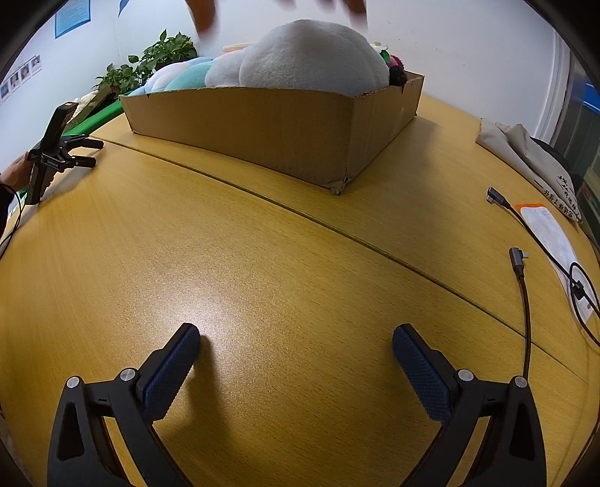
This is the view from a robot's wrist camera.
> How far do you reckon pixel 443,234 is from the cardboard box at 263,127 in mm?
I get 167 millimetres.
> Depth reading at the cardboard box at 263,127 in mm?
It's 163 millimetres away.
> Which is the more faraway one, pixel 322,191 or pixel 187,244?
Pixel 322,191, it's more distant.
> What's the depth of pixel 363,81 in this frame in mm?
Roughly 129 millimetres from the viewpoint.
